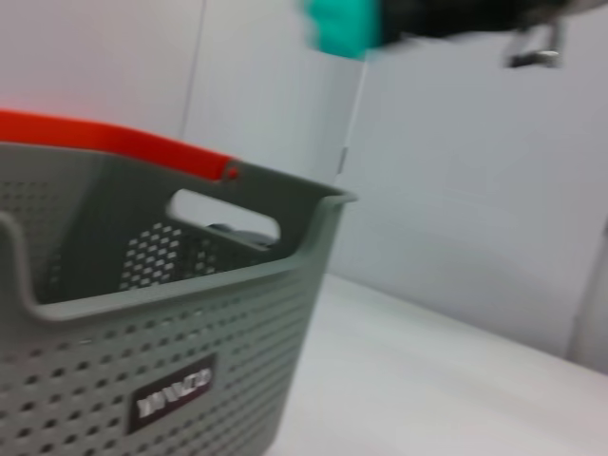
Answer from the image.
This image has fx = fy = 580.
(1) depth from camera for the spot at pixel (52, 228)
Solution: 48.5 centimeters.
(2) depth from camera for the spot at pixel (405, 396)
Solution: 57.0 centimeters.
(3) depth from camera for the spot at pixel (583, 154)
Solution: 80.8 centimeters.
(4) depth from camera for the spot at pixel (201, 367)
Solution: 28.5 centimeters.
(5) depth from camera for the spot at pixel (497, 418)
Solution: 57.1 centimeters.
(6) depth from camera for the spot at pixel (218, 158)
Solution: 48.1 centimeters.
